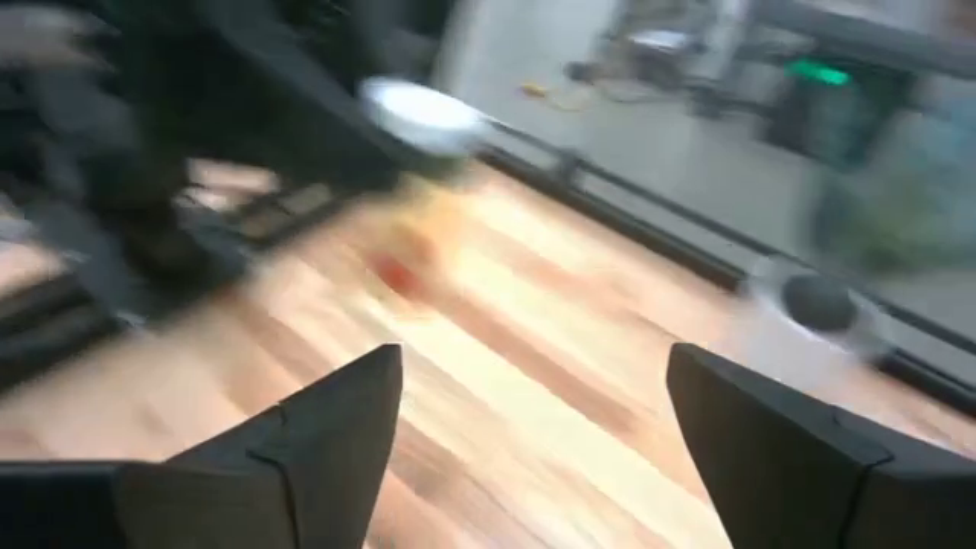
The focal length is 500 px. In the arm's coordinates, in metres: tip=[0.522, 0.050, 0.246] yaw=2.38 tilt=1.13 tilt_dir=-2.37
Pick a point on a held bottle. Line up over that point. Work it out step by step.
Held bottle: pixel (420, 110)
Where the gripper would land: below the image
Gap right in the image ≈ -0.032 m
Gap up in the image ≈ 0.066 m
Image right, in the arm's axes = (cos(yaw), sin(yaw)) = (cos(2.38), sin(2.38)) = (-0.724, 0.690)
Image up, in the arm's axes = (-sin(yaw), cos(yaw)) = (-0.690, -0.724)
Move = gap right * image right + gap up * image up = -0.032 * (-0.724, 0.690) + 0.066 * (-0.690, -0.724) = (-0.022, -0.070) m
New position = tip + move = (0.522, 0.050) + (-0.022, -0.070) = (0.500, -0.020) m
Length of the move = sqrt((-0.022)^2 + (-0.070)^2) = 0.073 m
Lined up before the move (within 0.02 m)? 0.073 >= 0.02, so no
